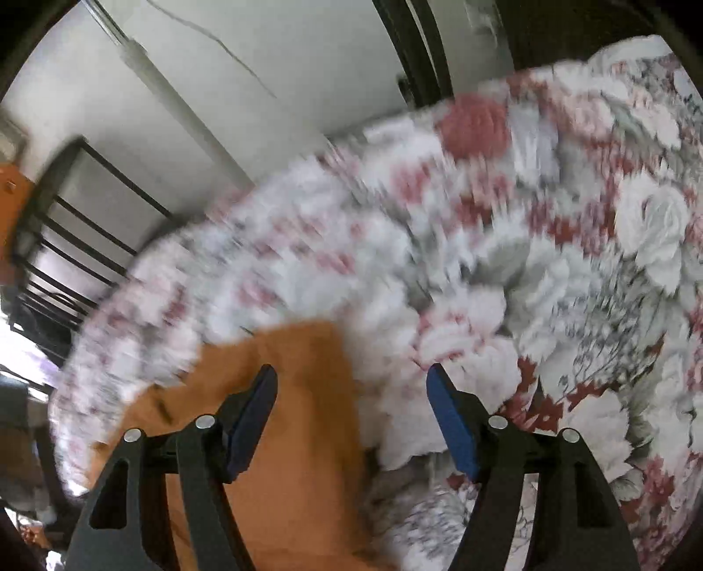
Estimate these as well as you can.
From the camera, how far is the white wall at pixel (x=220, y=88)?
0.385 metres

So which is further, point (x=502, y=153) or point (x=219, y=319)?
point (x=219, y=319)

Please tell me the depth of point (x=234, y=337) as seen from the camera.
0.173 metres

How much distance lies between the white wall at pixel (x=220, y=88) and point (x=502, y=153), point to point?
0.571 metres

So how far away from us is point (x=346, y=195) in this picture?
0.157 metres

